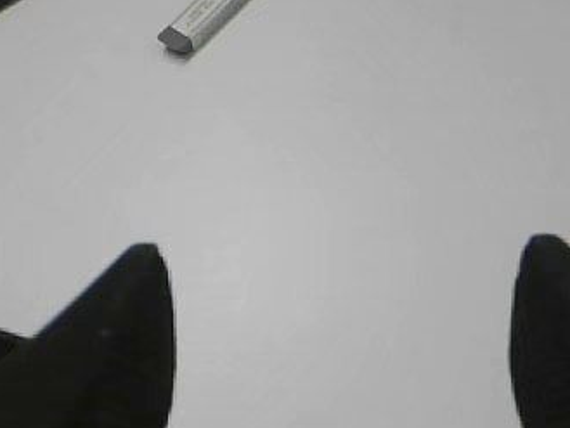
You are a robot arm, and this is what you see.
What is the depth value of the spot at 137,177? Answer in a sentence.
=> In camera coordinates, the spot at 137,177 has a depth of 0.396 m.
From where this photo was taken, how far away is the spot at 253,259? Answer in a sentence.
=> The z-distance from the camera to the spot at 253,259 is 0.373 m.
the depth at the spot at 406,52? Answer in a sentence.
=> The estimated depth of the spot at 406,52 from the camera is 0.414 m.
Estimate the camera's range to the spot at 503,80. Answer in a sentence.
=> The distance from the camera to the spot at 503,80 is 0.403 m.
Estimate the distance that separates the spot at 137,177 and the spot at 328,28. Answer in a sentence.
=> In the real scene, the spot at 137,177 and the spot at 328,28 are separated by 0.121 m, point to point.
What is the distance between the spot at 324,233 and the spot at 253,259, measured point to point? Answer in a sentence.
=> The direct distance between the spot at 324,233 and the spot at 253,259 works out to 0.033 m.
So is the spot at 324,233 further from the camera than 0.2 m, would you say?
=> yes
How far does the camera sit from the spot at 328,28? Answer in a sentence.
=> Measured from the camera, the spot at 328,28 is 0.425 m away.
